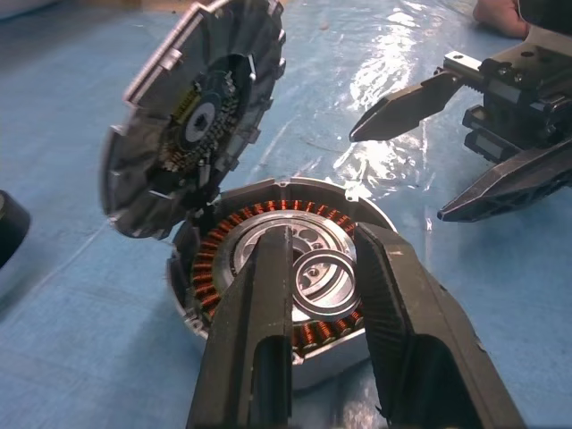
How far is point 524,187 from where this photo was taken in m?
0.157

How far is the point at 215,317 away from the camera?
2.75 inches

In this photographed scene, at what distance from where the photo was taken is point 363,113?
0.295 metres

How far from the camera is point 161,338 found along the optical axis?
149 mm

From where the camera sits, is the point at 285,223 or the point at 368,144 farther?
the point at 368,144

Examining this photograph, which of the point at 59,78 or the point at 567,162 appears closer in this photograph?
the point at 567,162

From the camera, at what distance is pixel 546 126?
168mm

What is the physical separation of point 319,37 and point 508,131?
1.044 ft

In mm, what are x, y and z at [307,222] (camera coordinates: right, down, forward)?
(9, 2, 158)

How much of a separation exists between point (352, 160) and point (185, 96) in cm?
16.2

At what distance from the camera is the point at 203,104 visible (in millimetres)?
117

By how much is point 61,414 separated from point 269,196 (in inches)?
4.71

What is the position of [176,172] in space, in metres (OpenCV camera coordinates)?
(-0.040, -0.016, 0.126)

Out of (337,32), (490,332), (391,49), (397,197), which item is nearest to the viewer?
(490,332)

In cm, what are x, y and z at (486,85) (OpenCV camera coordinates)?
(10.9, -7.2, 19.0)

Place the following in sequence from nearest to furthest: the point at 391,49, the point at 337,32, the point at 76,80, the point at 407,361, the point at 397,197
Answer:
the point at 407,361, the point at 397,197, the point at 76,80, the point at 391,49, the point at 337,32

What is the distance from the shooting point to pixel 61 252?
0.186 metres

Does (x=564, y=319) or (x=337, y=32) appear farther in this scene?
(x=337, y=32)

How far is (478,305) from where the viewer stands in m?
0.159

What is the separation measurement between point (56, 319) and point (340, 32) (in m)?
0.446

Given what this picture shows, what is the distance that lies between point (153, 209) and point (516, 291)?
0.164 metres

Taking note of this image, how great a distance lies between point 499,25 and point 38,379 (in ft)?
1.857

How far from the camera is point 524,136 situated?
17.9 cm
